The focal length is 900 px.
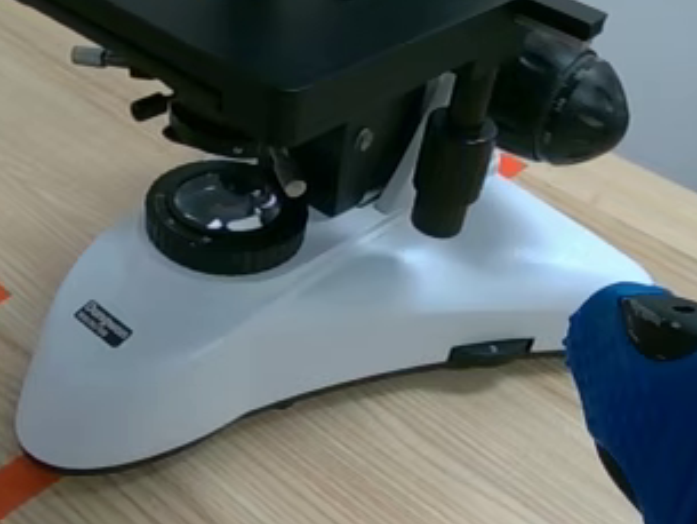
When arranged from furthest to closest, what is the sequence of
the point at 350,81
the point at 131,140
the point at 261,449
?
1. the point at 131,140
2. the point at 261,449
3. the point at 350,81

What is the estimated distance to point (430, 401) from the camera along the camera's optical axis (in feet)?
1.349

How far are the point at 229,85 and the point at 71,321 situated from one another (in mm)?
143

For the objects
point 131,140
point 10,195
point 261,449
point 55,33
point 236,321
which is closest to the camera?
point 236,321

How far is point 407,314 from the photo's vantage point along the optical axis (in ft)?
1.263

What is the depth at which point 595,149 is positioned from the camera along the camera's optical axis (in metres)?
0.374

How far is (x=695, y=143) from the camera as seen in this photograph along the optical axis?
1476 mm

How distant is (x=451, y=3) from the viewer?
286 millimetres

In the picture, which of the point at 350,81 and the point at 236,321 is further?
the point at 236,321

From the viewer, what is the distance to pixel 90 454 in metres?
0.330

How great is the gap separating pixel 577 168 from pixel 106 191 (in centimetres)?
30.6

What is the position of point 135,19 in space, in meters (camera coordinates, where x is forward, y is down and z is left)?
(0.249, -0.067, 0.059)

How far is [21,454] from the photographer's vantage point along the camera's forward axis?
350 mm

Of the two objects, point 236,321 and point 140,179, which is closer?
point 236,321

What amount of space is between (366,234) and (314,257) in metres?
0.030

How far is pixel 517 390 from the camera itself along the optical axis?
0.426 metres

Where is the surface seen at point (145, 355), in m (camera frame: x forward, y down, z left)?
(0.327, 0.035, 0.075)

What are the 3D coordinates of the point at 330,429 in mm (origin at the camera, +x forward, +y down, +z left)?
(388, 73, 8)

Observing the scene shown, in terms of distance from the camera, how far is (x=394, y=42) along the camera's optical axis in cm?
25.7

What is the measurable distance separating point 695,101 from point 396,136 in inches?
48.24

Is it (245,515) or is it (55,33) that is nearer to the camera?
(245,515)

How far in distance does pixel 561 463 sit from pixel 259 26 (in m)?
0.241

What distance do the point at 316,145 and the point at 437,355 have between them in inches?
4.98
